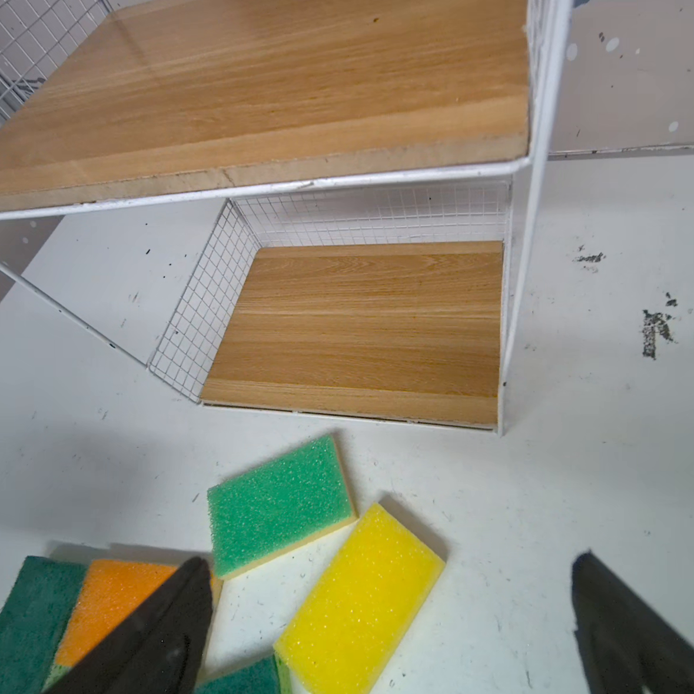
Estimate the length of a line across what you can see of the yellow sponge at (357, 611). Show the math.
Real size ~ 6.8 cm
Edges: (317, 583), (400, 640)
Size in pixels = sqrt((400 - 317)**2 + (640 - 583)**2) = 101 px
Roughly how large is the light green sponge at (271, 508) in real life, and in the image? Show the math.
Real size ~ 11.6 cm
Edges: (212, 536), (343, 476)
Size in pixels = sqrt((343 - 212)**2 + (536 - 476)**2) = 144 px
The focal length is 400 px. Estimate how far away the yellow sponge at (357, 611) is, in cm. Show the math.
Distance = focal length * real size / size in pixels = 400 * 6.8 / 101 = 26.9 cm
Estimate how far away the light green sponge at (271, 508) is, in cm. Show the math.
Distance = focal length * real size / size in pixels = 400 * 11.6 / 144 = 32.2 cm
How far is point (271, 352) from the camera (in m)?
0.41
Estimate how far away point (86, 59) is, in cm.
25.1
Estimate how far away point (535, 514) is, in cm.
30.1
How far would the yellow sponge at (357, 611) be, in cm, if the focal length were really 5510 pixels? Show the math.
Distance = focal length * real size / size in pixels = 5510 * 6.8 / 101 = 371.0 cm
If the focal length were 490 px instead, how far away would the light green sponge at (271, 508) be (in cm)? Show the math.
Distance = focal length * real size / size in pixels = 490 * 11.6 / 144 = 39.5 cm
